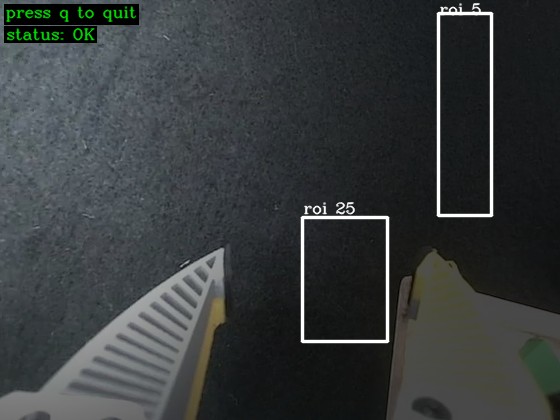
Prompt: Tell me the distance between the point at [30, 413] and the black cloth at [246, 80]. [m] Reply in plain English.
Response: About 0.149 m.

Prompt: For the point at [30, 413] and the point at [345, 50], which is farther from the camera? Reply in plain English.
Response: The point at [345, 50] is the more distant one.

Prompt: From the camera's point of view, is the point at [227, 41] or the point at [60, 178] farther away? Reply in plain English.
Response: Probably the point at [227, 41].

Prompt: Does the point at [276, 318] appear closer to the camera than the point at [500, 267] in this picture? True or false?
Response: True.

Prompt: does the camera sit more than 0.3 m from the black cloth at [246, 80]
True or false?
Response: False.

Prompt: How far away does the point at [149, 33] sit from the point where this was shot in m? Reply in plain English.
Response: It's roughly 0.183 m from the lens.

